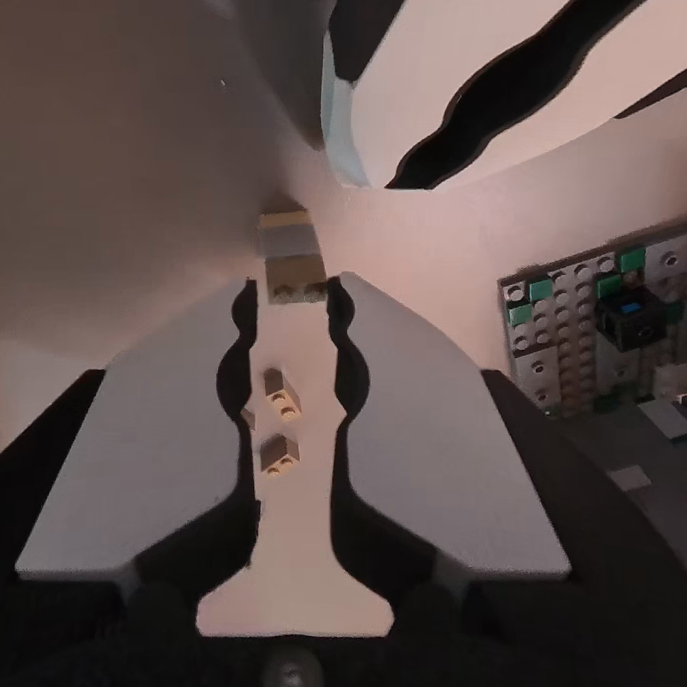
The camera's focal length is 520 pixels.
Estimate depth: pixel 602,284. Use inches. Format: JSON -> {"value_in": 7.7}
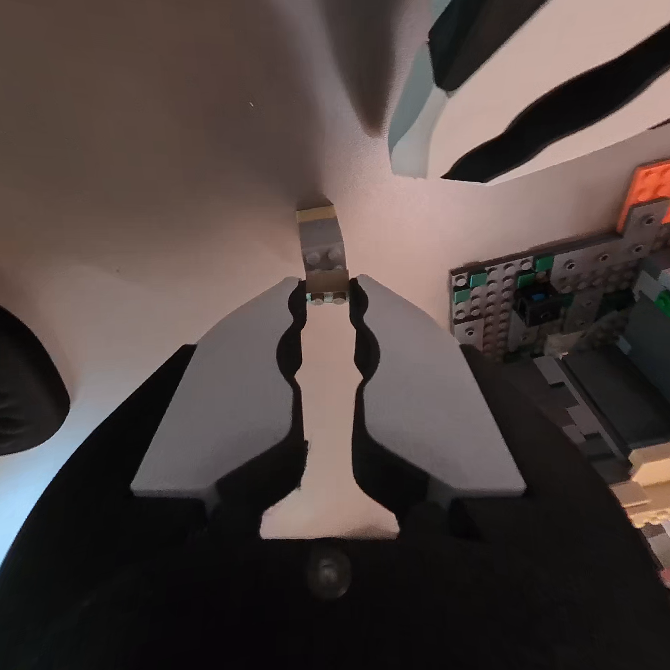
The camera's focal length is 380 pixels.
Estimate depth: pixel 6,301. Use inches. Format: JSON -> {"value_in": 6.5}
